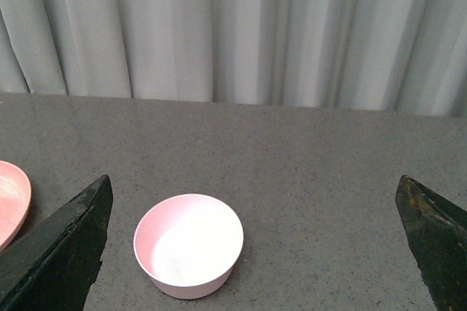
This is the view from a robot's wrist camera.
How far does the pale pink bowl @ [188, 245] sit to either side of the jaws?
left by 0.046 metres
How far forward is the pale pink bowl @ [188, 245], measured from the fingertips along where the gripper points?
0.208 metres
